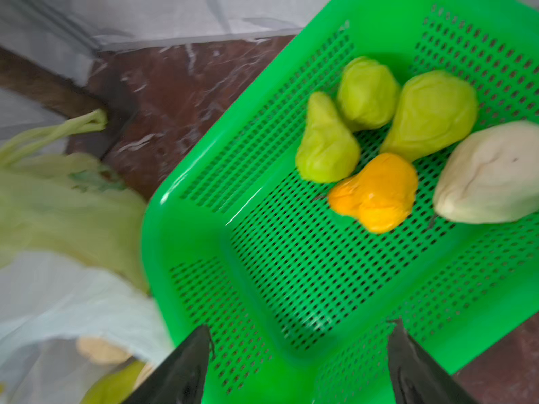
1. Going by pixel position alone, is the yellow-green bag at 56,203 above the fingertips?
Yes
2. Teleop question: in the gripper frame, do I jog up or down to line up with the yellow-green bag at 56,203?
Down
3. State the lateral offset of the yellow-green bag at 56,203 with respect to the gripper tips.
Left 27.0 cm
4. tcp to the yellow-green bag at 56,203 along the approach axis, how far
16.4 cm
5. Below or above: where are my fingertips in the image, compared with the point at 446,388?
Above
